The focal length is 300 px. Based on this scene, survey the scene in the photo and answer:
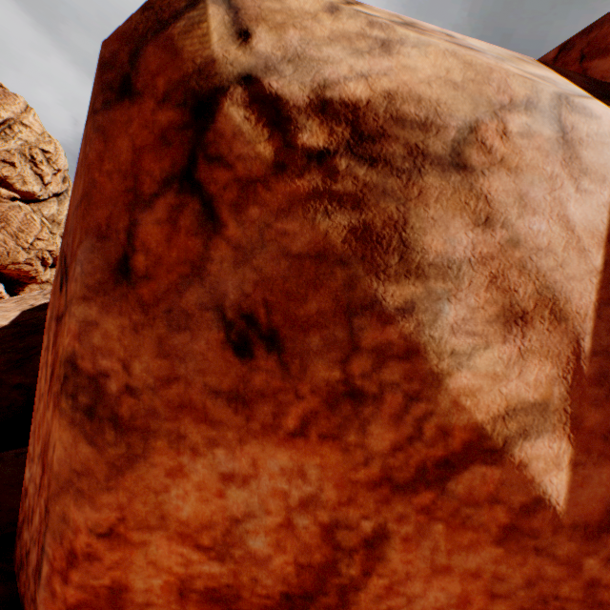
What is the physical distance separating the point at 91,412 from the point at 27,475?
10.0 feet

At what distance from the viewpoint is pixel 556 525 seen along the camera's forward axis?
204 cm

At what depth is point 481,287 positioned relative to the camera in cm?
207

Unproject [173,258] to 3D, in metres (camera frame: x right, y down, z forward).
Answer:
(-0.88, -0.31, 2.06)

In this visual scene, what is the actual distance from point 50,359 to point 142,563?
2316 millimetres

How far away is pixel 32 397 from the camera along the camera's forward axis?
32.7 feet

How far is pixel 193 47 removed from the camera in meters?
2.04

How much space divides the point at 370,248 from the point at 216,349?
4.07ft

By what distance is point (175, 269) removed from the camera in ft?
6.78

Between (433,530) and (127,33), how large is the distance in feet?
13.8

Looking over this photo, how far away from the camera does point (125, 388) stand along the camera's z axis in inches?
89.4

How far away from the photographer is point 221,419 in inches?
86.4

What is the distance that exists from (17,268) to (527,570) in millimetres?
56492

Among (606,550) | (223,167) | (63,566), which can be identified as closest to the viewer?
(223,167)

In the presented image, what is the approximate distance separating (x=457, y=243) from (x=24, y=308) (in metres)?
17.6

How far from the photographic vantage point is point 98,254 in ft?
7.73

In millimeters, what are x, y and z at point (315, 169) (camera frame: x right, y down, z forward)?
(64, -864, 1940)

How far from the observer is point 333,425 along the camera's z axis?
2.11 meters

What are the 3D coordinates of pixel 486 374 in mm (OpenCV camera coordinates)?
(1205, 458, 2023)

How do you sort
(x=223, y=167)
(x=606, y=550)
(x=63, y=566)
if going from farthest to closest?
(x=63, y=566), (x=606, y=550), (x=223, y=167)

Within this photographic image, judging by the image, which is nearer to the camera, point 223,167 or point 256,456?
point 223,167

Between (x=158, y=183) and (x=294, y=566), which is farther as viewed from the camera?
(x=294, y=566)
